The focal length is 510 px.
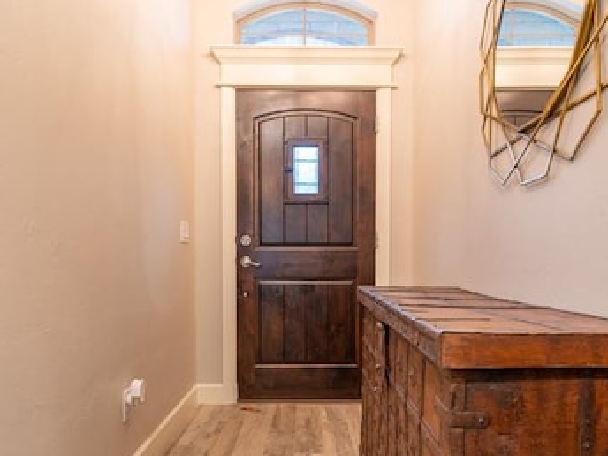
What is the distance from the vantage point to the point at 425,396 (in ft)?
3.49

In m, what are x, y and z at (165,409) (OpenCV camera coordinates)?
(-0.69, 0.91, 2.49)

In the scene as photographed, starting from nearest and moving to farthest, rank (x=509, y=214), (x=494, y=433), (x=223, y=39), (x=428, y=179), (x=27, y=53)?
1. (x=494, y=433)
2. (x=27, y=53)
3. (x=509, y=214)
4. (x=428, y=179)
5. (x=223, y=39)

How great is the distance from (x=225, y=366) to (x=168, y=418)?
74cm

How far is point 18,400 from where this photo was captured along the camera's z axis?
1.22 m

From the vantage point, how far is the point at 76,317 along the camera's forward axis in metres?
1.55

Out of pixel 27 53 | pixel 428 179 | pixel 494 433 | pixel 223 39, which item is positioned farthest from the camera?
pixel 223 39

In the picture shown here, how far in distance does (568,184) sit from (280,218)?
2.18 m

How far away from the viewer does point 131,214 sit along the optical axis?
6.88 ft

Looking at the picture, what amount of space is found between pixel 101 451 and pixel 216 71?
2.42 meters

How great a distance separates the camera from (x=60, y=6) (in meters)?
1.52

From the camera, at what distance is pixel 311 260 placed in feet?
10.8

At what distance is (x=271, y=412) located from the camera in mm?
3014

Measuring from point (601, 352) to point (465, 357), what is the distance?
0.23 m

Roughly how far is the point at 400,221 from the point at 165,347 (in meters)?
1.68

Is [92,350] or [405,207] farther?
[405,207]

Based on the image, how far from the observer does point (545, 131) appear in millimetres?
1415

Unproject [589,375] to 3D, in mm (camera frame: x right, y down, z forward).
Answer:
(499, 260, 875)

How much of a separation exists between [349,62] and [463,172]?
1.50m

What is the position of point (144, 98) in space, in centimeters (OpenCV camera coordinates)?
(-70, -56, 231)

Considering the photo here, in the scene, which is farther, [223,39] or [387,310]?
[223,39]

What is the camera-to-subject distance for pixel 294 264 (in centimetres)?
329

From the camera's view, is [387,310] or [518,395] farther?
[387,310]
